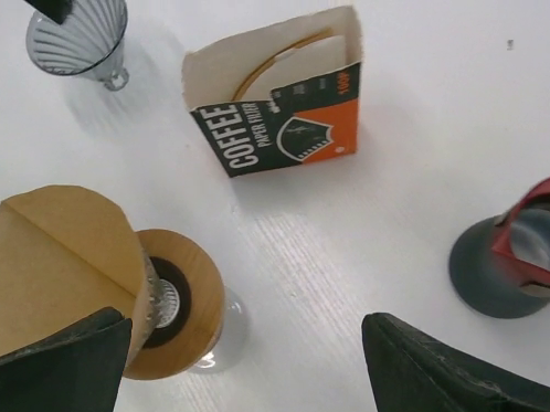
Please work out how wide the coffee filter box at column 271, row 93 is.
0.128 meters
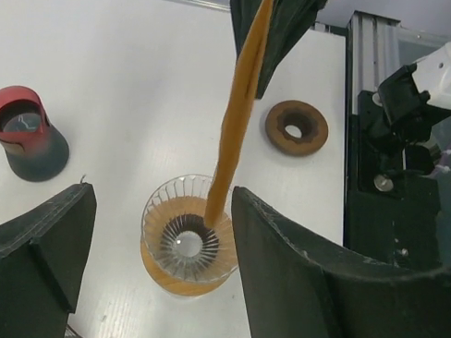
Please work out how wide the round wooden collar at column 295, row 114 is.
0.098 meters
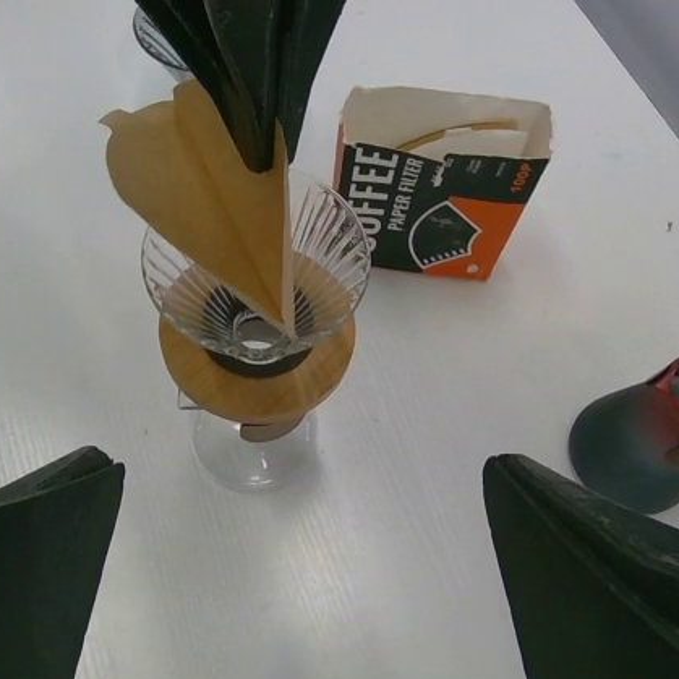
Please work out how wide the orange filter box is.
0.132 meters
